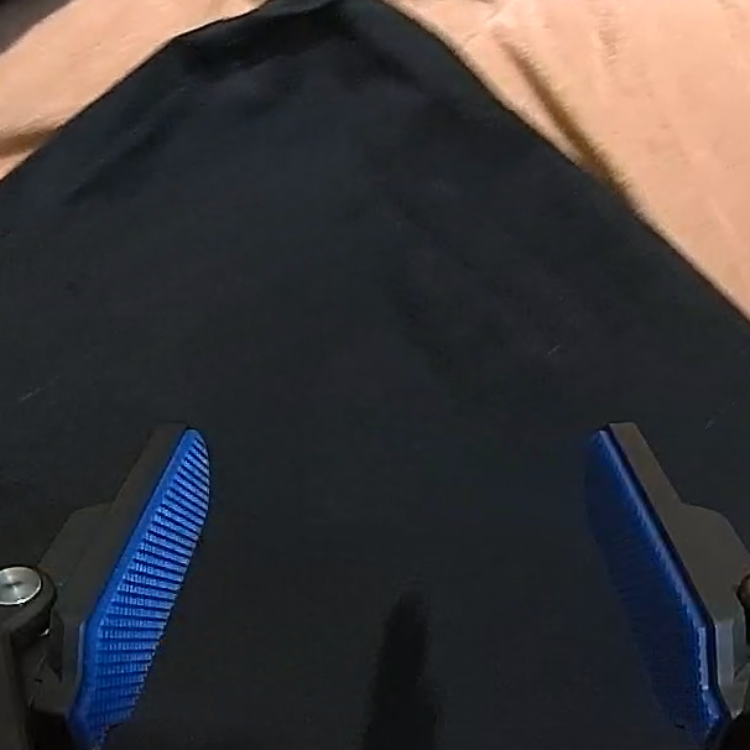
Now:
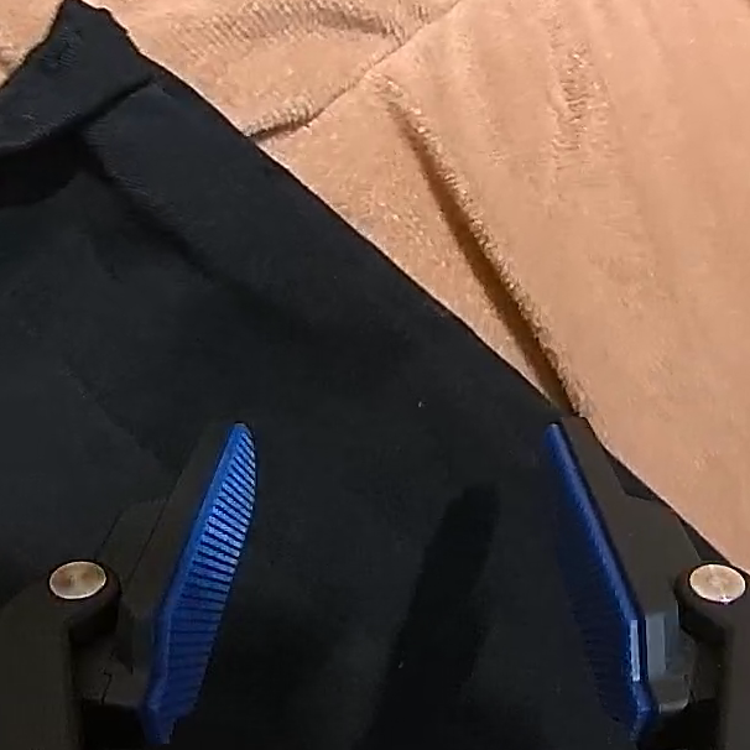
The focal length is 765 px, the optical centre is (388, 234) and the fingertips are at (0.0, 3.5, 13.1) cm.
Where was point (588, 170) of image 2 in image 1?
[625, 86]
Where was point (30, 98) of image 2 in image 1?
out of view
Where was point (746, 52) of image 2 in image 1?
[712, 19]
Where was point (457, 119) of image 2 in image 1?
[543, 55]
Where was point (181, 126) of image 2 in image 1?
[399, 27]
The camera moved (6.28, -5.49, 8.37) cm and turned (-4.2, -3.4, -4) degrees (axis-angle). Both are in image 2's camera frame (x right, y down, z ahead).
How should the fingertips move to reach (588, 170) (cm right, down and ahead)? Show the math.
Same point in image 1: (625, 86)
Lens distortion: small
With the camera's turn undone = (625, 86) rotated by (4.2, 3.4, 4) degrees = (692, 42)
Parallax in y = 42 − 170 = -128 px
Pixels from centre = 42 − 234 = -192 px
Depth = (focal length × move down − pixels from centre × move ahead) / parallax = (765 × (-5.49) − (-192) × 8.37) / (-128) = (-4199.85 − (-1607.04)) / (-128) = -2592.81 / (-128) = 20.3 cm
Right of the camera = (x − centre x) × depth / focal length = (588 − 388) × 20.3 / 765 = 5.3 cm
Down from the camera = (y − centre y) × depth / focal length = (170 − 234) × 20.3 / 765 = -1.7 cm
From the fingertips = (right, down, depth) − fingertips = (5.3, -1.7, 20.3) − (0.0, 3.5, 13.1) = (5.3, -5.2, 7.2) cm
Between the fingers? no
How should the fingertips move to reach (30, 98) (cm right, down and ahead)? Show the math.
Same point in image 1: out of view, so can't triangulate
Depth ≈ 13.8 cm
Right of the camera ≈ -7.1 cm
Down from the camera ≈ -2.7 cm
From the fingertips = (right, down, depth) − fingertips = (-7.1, -2.7, 13.8) − (0.0, 3.5, 13.1) = (-7.1, -6.2, 0.7) cm
Between the fingers? no
